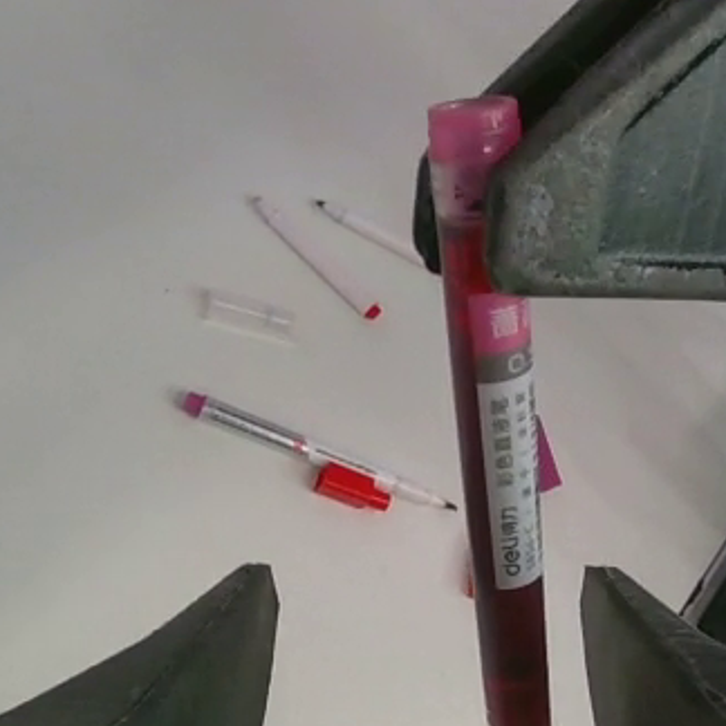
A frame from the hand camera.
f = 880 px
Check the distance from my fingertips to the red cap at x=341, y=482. around 24.6 cm
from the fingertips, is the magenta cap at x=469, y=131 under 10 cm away yep
